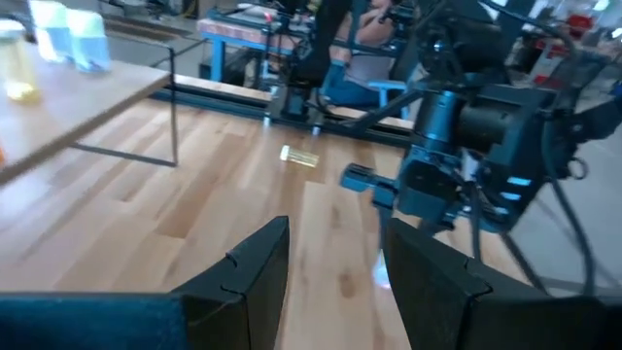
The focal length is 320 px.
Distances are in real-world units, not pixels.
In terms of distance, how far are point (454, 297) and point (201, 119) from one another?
66.0cm

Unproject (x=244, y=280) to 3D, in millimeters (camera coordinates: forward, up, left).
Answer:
(63, -21, 14)

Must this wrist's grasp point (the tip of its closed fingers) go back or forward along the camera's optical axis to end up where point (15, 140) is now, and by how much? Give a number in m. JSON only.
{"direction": "forward", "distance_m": 0.125}

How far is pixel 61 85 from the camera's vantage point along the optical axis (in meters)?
0.326

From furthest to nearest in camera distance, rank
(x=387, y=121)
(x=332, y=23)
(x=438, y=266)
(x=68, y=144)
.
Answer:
(x=387, y=121), (x=332, y=23), (x=68, y=144), (x=438, y=266)

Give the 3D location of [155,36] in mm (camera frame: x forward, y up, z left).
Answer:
(3683, 1665, 1864)

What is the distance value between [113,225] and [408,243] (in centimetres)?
39.6

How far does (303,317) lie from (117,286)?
0.190 metres

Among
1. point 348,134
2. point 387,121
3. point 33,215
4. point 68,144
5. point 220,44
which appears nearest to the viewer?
point 68,144

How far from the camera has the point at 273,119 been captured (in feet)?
2.244

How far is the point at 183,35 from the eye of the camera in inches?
156.35

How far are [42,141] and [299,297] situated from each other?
0.888ft

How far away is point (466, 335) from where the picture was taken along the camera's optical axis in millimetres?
61

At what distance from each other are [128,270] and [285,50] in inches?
56.63

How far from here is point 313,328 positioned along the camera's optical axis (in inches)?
12.43

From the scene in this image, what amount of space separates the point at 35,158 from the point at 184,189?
23.0 cm

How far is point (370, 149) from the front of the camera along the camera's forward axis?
68.7 centimetres

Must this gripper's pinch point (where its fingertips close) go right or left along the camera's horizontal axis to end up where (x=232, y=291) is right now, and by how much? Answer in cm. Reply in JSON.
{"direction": "left", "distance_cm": 2.5}

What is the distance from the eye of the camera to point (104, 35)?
0.368 meters

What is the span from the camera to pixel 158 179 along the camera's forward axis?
464 millimetres

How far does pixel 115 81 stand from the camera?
0.361 metres

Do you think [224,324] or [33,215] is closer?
[224,324]

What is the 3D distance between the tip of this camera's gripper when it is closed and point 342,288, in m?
0.276

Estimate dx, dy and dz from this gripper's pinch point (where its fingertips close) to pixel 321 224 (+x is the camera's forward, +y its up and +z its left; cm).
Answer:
(33.8, -4.7, -0.2)

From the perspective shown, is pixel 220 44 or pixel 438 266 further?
pixel 220 44

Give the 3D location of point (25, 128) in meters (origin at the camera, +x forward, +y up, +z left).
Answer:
(0.249, 0.039, 0.230)

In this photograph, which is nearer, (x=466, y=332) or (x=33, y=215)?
(x=466, y=332)
